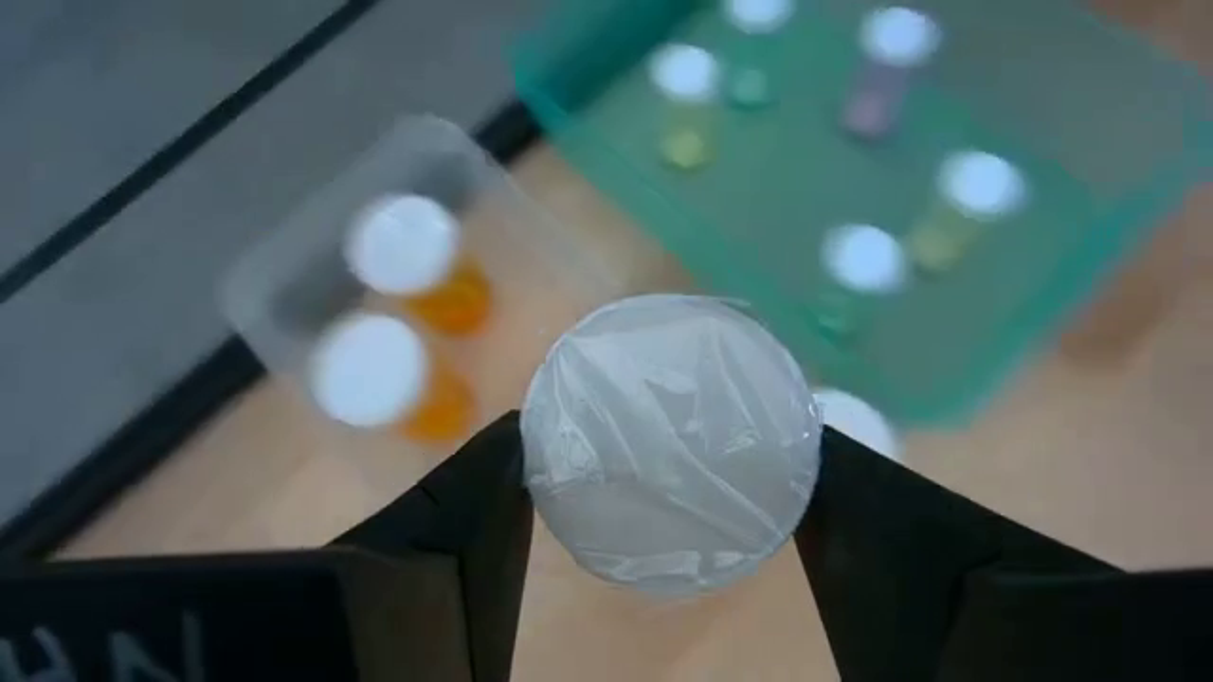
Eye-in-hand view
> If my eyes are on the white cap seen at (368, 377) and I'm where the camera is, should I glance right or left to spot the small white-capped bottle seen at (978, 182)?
right
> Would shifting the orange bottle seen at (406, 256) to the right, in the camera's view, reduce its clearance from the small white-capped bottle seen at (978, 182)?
yes
